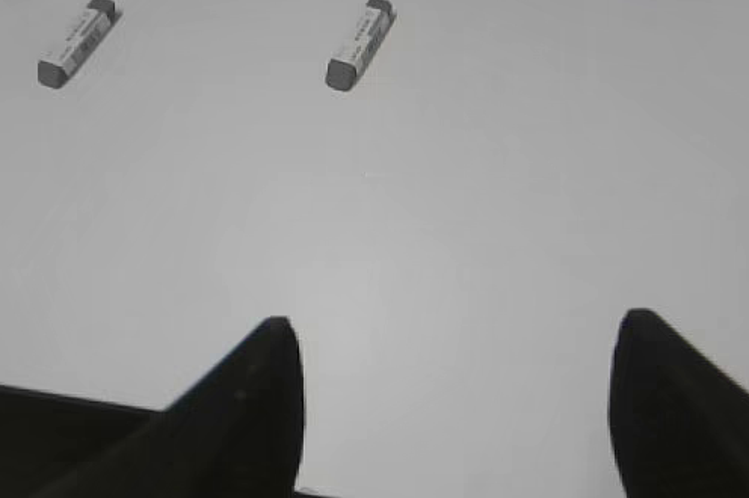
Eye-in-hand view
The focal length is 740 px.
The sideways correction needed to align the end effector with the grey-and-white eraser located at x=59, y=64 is 22.3 cm to the left.
